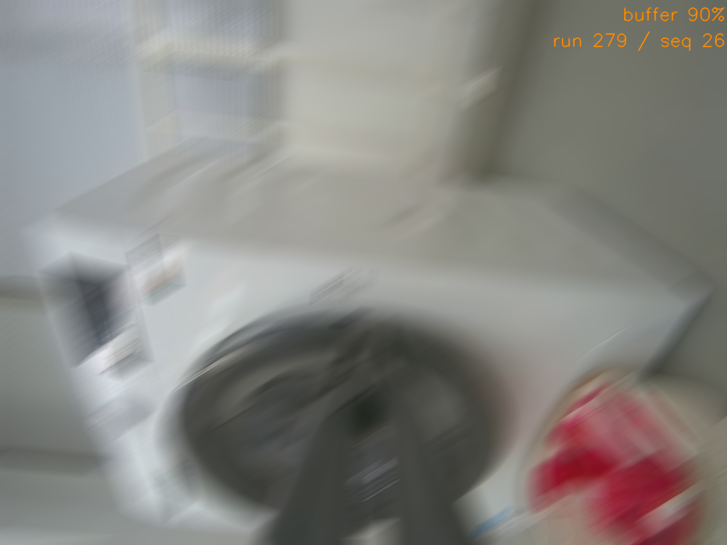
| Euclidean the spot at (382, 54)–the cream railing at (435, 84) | 229mm |
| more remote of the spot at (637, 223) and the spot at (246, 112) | the spot at (246, 112) |
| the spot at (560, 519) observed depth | 559mm |
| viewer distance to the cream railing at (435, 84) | 1221mm |
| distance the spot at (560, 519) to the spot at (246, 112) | 1440mm |
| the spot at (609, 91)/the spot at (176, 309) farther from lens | the spot at (609, 91) |
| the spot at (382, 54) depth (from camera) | 1306mm |
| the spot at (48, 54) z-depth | 1257mm |
